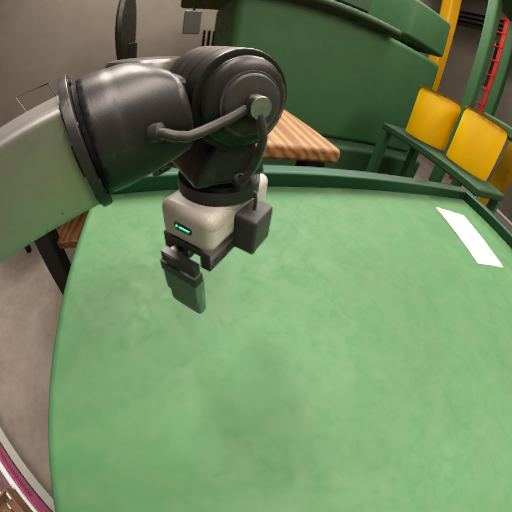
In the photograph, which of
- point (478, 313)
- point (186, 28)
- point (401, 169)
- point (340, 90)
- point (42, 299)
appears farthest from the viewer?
point (401, 169)

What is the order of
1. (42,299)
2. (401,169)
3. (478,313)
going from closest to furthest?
(478,313), (42,299), (401,169)

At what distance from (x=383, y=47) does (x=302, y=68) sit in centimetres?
108.2

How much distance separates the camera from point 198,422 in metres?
0.270

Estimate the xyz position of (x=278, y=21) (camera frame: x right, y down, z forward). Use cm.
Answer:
(21.0, -218.4, 174.8)

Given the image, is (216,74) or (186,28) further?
(186,28)

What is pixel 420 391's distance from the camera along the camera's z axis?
0.324m

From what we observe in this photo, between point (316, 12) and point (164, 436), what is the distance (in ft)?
9.992

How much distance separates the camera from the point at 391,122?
2818 mm

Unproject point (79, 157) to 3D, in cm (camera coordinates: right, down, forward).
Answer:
(-8.4, -4.7, 9.9)

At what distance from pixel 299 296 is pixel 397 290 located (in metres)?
0.221

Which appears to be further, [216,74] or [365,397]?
[365,397]

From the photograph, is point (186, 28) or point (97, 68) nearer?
point (186, 28)

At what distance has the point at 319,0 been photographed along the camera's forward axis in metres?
1.527

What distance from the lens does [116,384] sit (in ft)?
0.926

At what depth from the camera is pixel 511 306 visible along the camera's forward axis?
497 millimetres

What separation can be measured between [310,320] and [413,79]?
3631mm

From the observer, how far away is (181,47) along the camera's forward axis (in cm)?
321.1

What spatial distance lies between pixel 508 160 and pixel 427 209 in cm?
377.3

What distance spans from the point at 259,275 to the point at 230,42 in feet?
8.113

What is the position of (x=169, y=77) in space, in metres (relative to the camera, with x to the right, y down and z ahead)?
(-0.046, -0.095, 0.112)

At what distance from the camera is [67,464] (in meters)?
0.186

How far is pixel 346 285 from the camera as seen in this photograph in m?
0.473
